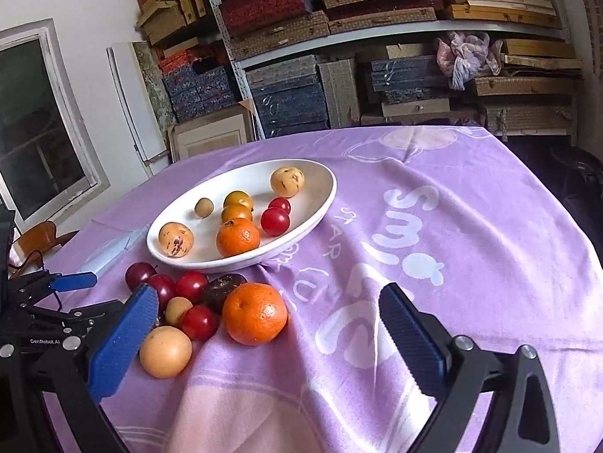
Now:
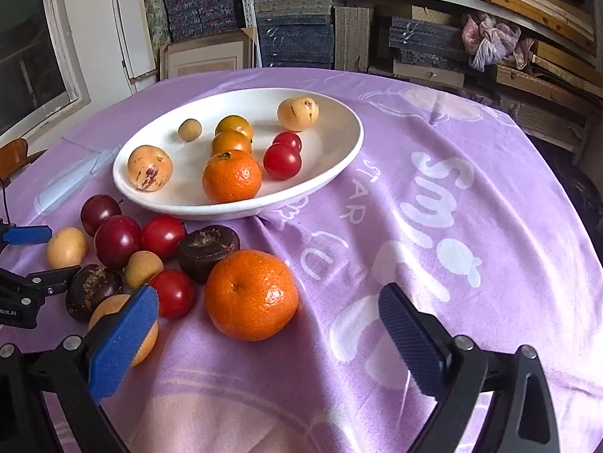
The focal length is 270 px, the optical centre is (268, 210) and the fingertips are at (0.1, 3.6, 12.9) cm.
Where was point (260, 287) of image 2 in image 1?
[257, 303]
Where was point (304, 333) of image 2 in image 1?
[294, 335]
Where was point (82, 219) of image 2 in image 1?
[127, 282]
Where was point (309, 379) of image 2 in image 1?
[299, 366]
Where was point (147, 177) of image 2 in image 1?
[175, 246]
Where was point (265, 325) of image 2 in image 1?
[263, 328]
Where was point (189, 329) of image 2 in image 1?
[213, 343]
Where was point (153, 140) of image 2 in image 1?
[176, 217]
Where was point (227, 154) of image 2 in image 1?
[231, 222]
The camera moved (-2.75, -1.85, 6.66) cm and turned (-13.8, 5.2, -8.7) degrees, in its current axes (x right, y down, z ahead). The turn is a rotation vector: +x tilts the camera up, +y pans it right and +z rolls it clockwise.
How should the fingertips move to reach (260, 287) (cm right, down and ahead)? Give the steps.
Match in image 1: (257, 303)
Lens distortion: small
Corrected for the turn = (257, 303) rotated by (13.8, -5.2, 8.7) degrees = (225, 231)
Parallax in y = 231 - 287 = -56 px
Pixels from centre = 231 - 210 = 21 px
Depth = (focal length * move down - pixels from centre * move ahead) / parallax = (270 * (-1.85) - 21 * 6.66) / (-56) = (-499.5 - 139.86) / (-56) = -639.36 / (-56) = 11.4 cm
Right of the camera ≈ -0.3 cm
Down from the camera ≈ 3.4 cm
Offset = (right, down, depth) - fingertips = (-0.3, 3.4, 11.4) - (0.1, 3.6, 12.9) = (-0.4, -0.2, -1.5) cm
Between the fingers? yes
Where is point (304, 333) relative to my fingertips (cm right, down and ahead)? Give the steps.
Match in image 1: (294, 335)
Lens distortion: small
Corrected for the turn = (294, 335) rotated by (13.8, -5.2, 8.7) degrees = (255, 263)
Parallax in y = 263 - 333 = -70 px
Pixels from centre = 263 - 210 = 53 px
Depth = (focal length * move down - pixels from centre * move ahead) / parallax = (270 * (-1.85) - 53 * 6.66) / (-70) = (-499.5 - 352.98) / (-70) = -852.48 / (-70) = 12.2 cm
Right of the camera ≈ 1.8 cm
Down from the camera ≈ 6.0 cm
Offset = (right, down, depth) - fingertips = (1.8, 6.0, 12.2) - (0.1, 3.6, 12.9) = (1.7, 2.4, -0.7) cm
Between the fingers? no
